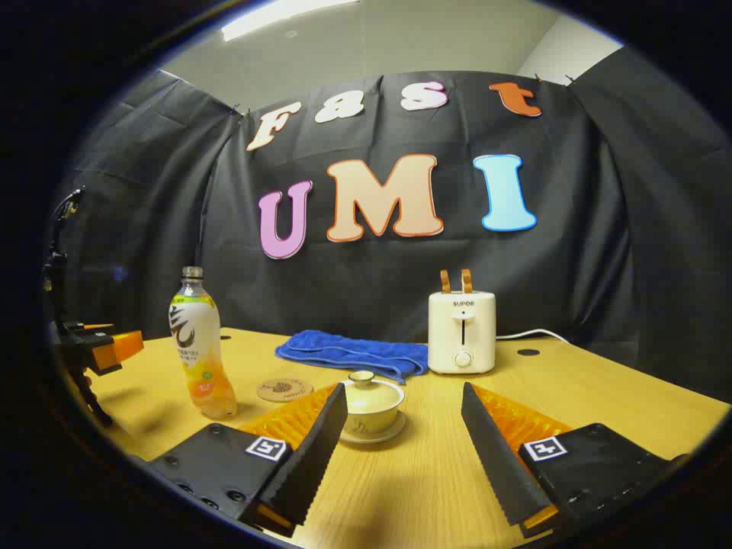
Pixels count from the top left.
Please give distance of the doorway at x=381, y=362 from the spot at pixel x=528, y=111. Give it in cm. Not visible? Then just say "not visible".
not visible

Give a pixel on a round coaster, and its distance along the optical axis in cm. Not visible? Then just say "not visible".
x=284, y=389, 36.5 centimetres

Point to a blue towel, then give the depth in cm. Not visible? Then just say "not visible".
x=351, y=353, 52.6 centimetres

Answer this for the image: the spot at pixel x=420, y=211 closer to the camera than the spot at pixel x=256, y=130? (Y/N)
Y

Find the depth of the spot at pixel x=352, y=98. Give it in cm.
90.2 centimetres

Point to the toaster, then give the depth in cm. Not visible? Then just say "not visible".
x=460, y=332, 41.9 centimetres

